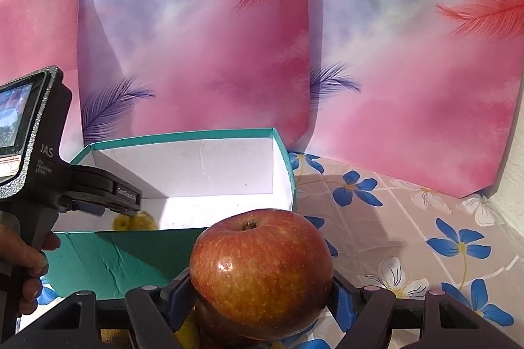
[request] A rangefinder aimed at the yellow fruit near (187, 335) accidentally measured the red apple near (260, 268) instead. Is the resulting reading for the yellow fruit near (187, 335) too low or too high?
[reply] Too low.
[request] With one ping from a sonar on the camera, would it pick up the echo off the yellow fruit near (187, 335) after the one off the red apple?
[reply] Yes.
